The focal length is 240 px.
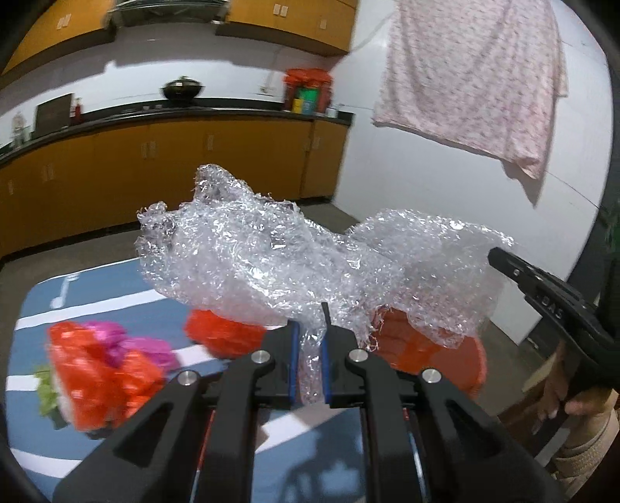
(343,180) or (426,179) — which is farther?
(343,180)

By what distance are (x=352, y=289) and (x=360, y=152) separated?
1864 mm

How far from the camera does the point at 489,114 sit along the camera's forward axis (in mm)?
856

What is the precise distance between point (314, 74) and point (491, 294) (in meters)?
2.221

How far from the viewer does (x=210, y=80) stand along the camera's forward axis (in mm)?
1424

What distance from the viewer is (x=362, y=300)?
0.137 m

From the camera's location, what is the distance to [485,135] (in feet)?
3.034

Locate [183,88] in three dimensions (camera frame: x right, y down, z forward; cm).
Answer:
(-81.2, -105.7, 109.5)

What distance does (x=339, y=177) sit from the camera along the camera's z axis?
2026 millimetres

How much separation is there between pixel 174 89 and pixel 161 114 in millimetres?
255

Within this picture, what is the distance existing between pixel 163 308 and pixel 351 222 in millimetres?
1715

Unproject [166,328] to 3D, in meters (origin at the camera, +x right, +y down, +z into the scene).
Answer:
(-0.199, 0.105, 0.278)

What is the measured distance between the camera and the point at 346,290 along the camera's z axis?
134mm

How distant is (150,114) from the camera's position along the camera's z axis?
975 millimetres

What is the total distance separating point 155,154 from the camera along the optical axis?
1.125m

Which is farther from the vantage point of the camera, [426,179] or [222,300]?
[426,179]

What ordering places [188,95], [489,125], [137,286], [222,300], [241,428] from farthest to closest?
[188,95]
[489,125]
[137,286]
[222,300]
[241,428]

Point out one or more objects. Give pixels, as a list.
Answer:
- bubble wrap (310,259)
- blue striped table (96,279)
